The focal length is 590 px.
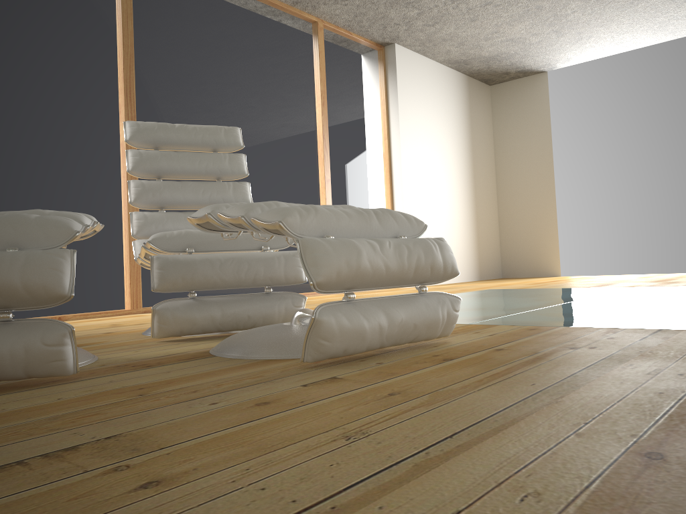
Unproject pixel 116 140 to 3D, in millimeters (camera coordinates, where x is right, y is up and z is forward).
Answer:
(-1416, 620, 3718)

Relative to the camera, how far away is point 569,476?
0.61 metres

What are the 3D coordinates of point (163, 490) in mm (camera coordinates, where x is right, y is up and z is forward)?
(-190, -266, 628)

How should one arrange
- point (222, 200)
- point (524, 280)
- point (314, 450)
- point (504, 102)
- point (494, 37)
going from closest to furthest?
point (314, 450), point (222, 200), point (494, 37), point (524, 280), point (504, 102)

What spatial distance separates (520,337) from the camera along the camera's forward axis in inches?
67.6

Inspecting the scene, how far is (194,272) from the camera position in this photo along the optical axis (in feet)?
6.70

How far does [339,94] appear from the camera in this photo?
5456 mm

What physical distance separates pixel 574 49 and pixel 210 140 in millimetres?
4923

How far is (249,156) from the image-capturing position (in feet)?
15.0

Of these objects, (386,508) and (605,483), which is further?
(605,483)

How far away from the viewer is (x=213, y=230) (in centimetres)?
178

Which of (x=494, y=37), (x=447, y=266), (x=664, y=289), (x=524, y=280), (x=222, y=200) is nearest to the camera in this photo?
(x=447, y=266)

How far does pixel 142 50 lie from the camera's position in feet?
12.8

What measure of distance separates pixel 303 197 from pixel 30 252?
3703 mm

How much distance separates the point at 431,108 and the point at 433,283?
502cm

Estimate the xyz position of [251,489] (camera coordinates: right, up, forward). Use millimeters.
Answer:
(-96, -262, 620)

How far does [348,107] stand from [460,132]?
1.86 metres

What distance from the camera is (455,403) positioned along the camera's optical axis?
0.96 meters

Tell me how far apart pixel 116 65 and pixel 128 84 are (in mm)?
132

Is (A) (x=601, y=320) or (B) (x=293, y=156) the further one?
(B) (x=293, y=156)

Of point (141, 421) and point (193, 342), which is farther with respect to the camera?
point (193, 342)

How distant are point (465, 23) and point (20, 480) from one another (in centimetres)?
559

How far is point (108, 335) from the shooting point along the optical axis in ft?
7.84
